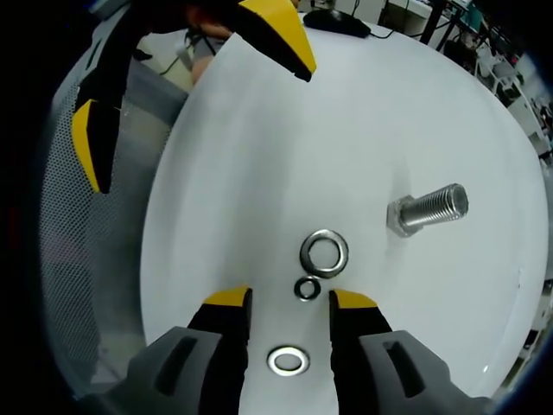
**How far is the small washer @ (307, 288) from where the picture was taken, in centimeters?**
12.4 cm

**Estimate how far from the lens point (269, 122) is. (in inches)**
5.9 in

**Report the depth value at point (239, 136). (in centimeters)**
15.0 cm

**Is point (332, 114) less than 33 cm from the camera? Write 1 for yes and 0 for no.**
1

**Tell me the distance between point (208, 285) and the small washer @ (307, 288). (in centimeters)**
7.8 cm

